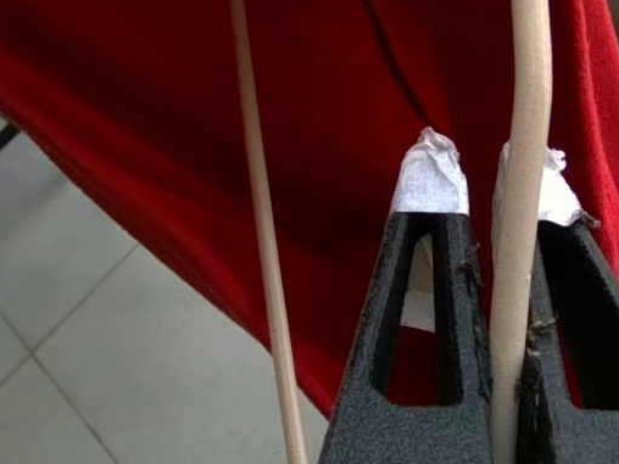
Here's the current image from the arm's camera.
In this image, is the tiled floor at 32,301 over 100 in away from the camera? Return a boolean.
false
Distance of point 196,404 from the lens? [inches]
40.8
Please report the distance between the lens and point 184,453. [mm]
1016
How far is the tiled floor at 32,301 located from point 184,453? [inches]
14.2
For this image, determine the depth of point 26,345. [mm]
1186
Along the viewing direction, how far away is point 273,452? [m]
0.971
